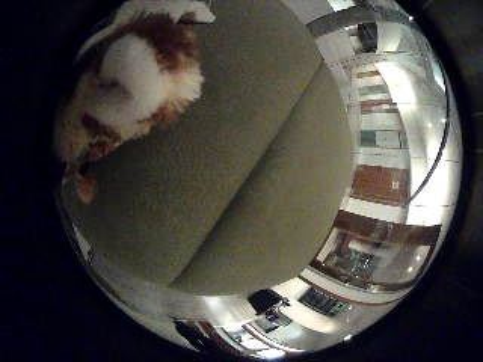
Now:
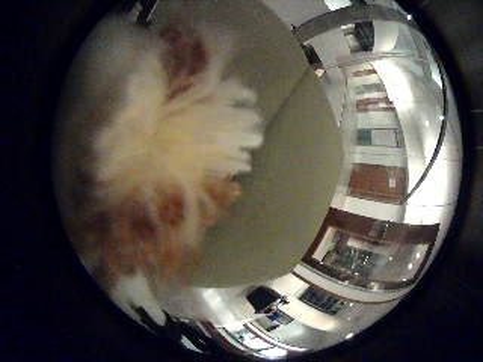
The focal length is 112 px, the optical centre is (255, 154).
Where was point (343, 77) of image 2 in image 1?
[347, 78]
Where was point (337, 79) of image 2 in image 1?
[341, 80]
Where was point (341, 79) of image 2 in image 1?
[346, 80]
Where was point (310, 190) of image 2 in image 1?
[323, 191]
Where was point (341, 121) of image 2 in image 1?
[347, 123]
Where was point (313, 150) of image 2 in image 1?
[327, 147]
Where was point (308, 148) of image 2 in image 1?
[324, 145]
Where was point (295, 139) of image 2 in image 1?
[312, 134]
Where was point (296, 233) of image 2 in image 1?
[307, 235]
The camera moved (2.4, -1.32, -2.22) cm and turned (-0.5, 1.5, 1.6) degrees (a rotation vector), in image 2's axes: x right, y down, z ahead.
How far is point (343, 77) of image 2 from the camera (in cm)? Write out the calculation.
In image 1: (347, 78)
Lens distortion: too large to triangulate
Depth by eye ≈ 317.6 cm
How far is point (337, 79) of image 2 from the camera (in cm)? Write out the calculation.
In image 1: (341, 80)
Lens distortion: too large to triangulate
Depth by eye ≈ 334.3 cm
